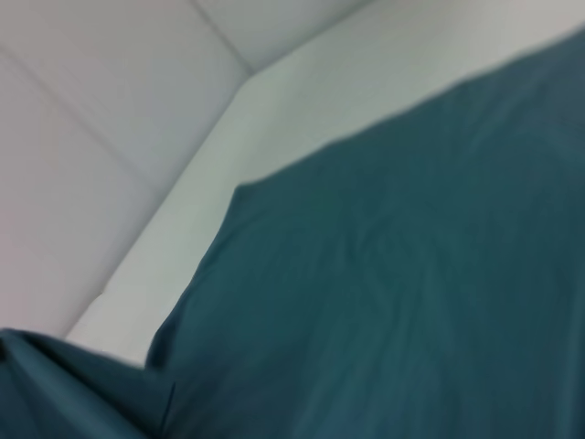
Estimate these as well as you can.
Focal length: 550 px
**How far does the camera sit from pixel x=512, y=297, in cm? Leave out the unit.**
36

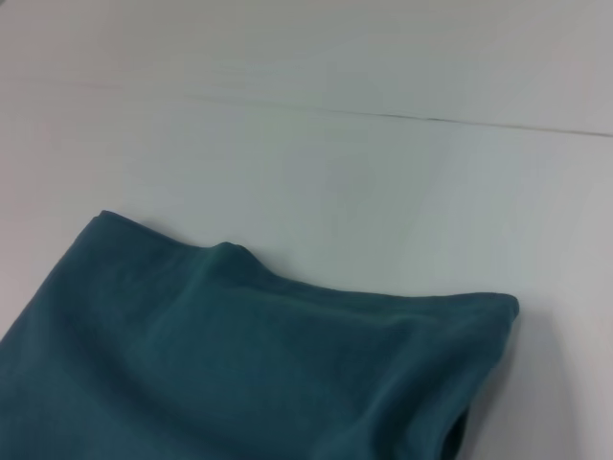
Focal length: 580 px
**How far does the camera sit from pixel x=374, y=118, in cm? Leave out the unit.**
39

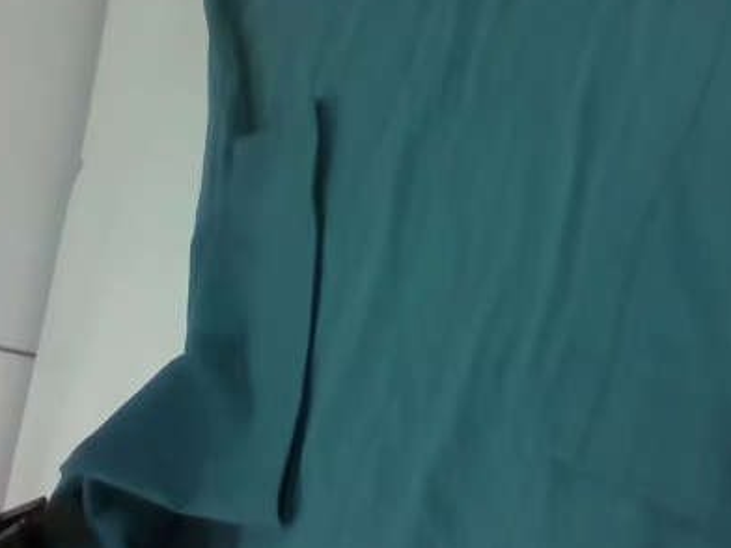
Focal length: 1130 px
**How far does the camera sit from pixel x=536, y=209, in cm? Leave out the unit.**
34

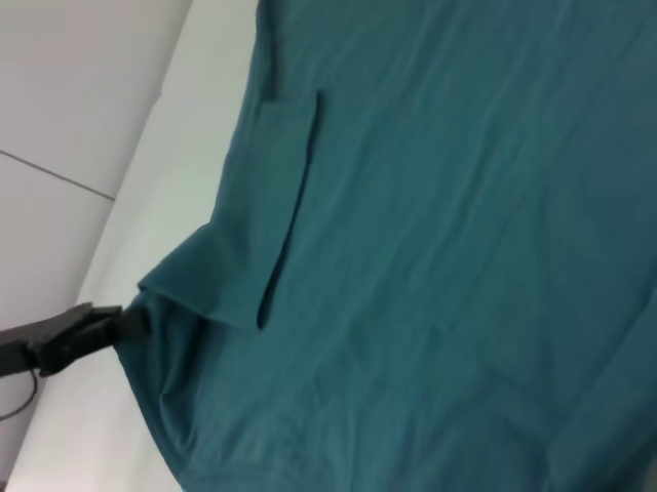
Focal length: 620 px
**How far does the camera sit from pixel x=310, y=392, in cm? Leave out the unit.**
35

